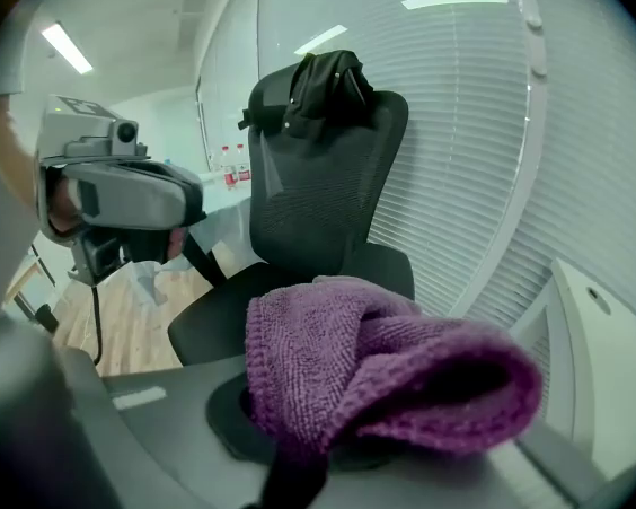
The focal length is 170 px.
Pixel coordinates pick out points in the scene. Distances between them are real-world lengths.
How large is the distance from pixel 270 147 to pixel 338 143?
0.839ft

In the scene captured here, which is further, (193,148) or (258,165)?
(193,148)

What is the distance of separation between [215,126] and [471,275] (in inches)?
99.29

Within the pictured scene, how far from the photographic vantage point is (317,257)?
53.3 cm

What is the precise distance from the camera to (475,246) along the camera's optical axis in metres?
0.33

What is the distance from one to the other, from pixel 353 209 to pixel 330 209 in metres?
0.07

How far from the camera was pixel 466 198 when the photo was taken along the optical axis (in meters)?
0.31

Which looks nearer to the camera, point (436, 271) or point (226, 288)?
point (436, 271)

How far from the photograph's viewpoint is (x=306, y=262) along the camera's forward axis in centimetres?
57.0

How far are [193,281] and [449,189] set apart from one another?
185.9cm

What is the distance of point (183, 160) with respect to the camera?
2663 mm

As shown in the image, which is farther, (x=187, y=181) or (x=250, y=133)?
(x=250, y=133)

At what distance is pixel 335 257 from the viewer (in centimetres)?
49.6

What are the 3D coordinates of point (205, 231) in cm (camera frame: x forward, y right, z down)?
(55.1, -40.6, -8.3)

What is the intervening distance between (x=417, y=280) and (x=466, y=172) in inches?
13.75

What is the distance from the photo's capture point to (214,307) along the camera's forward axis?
50.1cm

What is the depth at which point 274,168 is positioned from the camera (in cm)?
52.1

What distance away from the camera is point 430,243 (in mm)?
431

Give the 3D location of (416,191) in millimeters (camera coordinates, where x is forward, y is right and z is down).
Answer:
(409, 268, -174)

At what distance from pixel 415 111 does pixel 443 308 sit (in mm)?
574

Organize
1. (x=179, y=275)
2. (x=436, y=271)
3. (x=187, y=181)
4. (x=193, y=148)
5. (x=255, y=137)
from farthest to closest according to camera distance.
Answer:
(x=193, y=148) → (x=179, y=275) → (x=255, y=137) → (x=436, y=271) → (x=187, y=181)

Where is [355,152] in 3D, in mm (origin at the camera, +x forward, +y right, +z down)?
(390, 95, -258)

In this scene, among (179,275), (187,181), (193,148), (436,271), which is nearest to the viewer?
(187,181)
